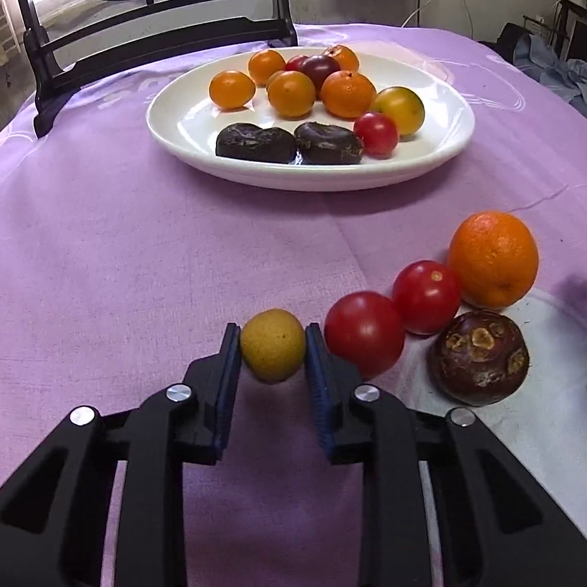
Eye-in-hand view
**Question:** If the tomato at [363, 326] and the dark brown fruit at [478, 359] traded places, would the tomato at [363, 326] end up to the left or right of the dark brown fruit at [478, 359]?
A: left
B: right
**Answer:** B

**Question:** Viewing this image upside down (turned, not mirrored), which side of the yellow fruit at [271, 340] is the tomato at [363, 326] on, right or left?
A: right
B: left
**Answer:** B

**Question:** If you nudge a selection box from the yellow fruit at [271, 340] to the dark brown fruit at [478, 359] on this image using arrow keys, do you press left or right?
A: right
B: left
**Answer:** A

**Question:** Where would the white plate at [182, 117] land, bottom or top, once the image is given a quarter-turn counterclockwise?
A: bottom
B: top
**Answer:** A

